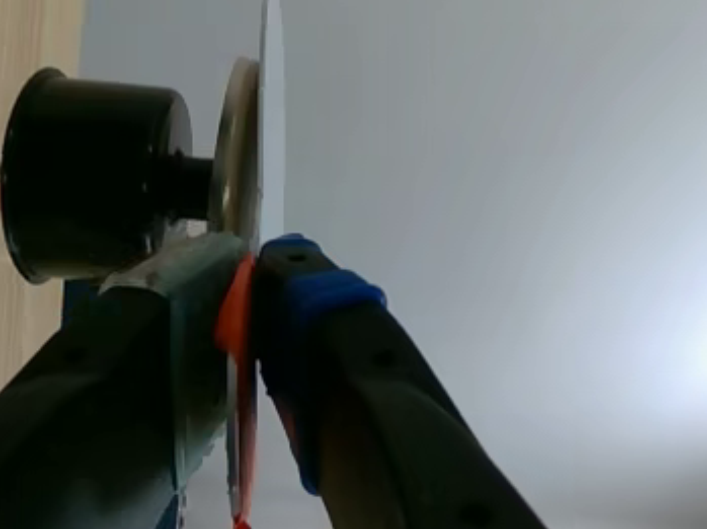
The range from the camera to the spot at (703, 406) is 6.6 ft.
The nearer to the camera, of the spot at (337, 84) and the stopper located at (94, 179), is the stopper located at (94, 179).
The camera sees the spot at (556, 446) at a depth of 7.3 ft.
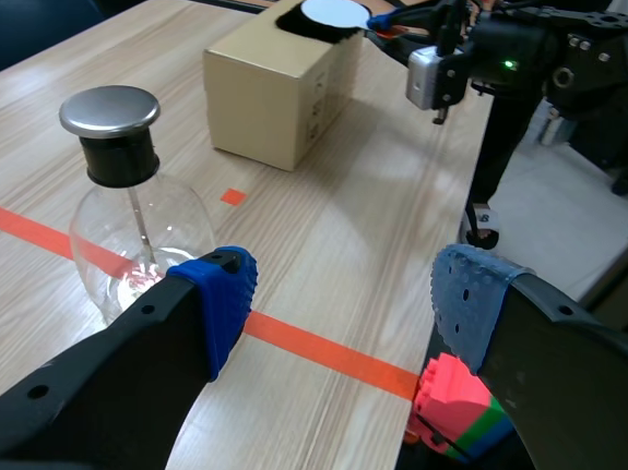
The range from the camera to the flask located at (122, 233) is 0.8 ft.
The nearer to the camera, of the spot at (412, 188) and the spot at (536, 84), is the spot at (536, 84).
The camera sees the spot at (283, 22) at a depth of 1.4 ft.
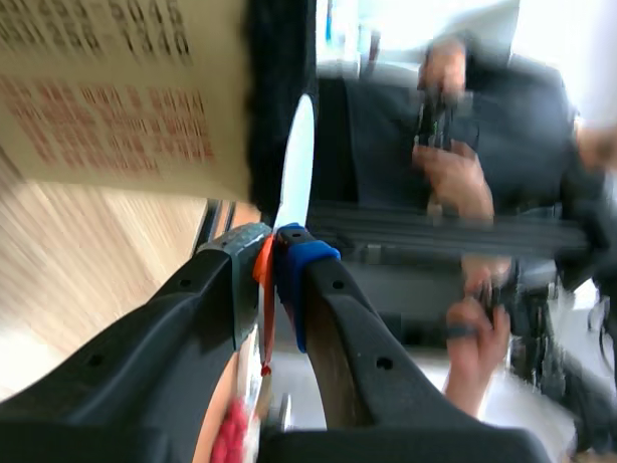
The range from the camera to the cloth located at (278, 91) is 0.4 ft.
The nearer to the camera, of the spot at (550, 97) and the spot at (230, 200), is the spot at (230, 200).
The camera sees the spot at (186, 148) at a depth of 0.4 ft.
